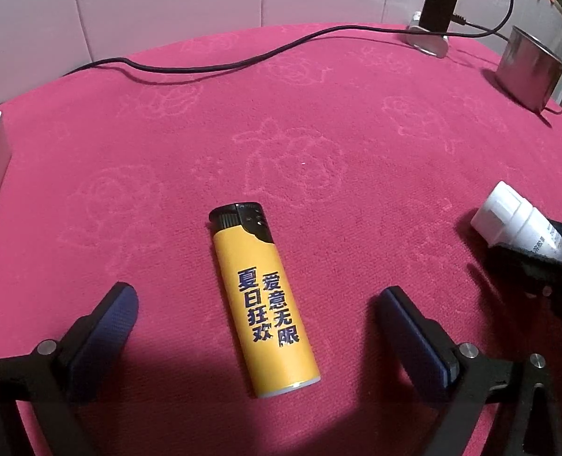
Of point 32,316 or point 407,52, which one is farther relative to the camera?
point 407,52

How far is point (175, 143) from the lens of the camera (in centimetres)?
16.0

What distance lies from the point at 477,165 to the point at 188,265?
203mm

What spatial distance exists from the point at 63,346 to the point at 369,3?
0.46 metres

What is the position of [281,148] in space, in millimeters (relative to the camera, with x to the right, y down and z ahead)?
(0, -46, 164)

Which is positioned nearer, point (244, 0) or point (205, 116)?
point (205, 116)

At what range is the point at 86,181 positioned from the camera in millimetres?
140

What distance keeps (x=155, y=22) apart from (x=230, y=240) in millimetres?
263

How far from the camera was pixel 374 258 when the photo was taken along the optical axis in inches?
5.09

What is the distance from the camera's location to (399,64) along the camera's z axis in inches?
9.78

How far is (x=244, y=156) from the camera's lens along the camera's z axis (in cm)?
15.7

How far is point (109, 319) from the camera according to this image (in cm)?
8.4

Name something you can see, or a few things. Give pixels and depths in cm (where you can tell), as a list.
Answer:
- steel mug (531, 66)
- black charger (440, 8): 23.1 cm
- crimson cloth (309, 101): 19.2 cm

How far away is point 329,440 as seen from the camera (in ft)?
0.28

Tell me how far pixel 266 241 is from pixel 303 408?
68 millimetres

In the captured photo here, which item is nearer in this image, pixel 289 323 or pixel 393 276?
pixel 289 323

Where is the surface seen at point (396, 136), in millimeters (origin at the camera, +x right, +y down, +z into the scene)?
(80, -61, 179)

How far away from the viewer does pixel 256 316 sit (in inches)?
3.87
